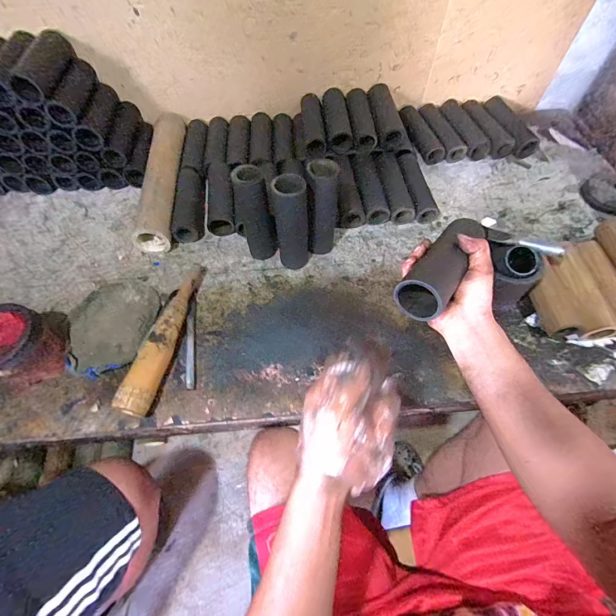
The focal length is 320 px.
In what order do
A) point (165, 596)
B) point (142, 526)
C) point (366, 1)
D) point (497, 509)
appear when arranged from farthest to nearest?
point (165, 596) → point (366, 1) → point (142, 526) → point (497, 509)

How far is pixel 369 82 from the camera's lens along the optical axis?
2.552ft

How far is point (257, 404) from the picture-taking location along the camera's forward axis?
50.2 centimetres

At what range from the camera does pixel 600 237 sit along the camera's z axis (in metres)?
0.595

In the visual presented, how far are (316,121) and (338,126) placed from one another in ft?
0.207

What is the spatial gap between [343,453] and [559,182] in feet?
2.683

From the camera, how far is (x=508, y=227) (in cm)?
68.9

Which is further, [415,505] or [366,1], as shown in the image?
[366,1]

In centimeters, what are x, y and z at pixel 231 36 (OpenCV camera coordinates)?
(-16.3, -57.9, 68.5)

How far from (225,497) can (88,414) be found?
0.562 meters

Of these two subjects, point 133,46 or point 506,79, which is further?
point 506,79

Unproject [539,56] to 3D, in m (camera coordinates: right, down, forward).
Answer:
(0.547, -0.593, 0.757)

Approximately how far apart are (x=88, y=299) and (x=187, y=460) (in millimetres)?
575

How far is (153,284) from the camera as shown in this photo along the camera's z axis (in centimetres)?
61.9

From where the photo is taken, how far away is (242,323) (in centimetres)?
57.9

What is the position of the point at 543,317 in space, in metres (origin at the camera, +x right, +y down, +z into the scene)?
(0.413, 0.017, 0.563)

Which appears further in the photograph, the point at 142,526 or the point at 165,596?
the point at 165,596

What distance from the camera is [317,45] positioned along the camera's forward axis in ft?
2.335

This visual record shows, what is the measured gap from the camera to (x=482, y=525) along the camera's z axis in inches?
19.05

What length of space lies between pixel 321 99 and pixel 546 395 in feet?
2.602

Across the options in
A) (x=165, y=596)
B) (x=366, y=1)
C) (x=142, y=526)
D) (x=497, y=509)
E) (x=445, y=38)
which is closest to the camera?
(x=497, y=509)

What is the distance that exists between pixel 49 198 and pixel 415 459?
116.0 centimetres

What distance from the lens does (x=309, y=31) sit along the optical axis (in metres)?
0.689
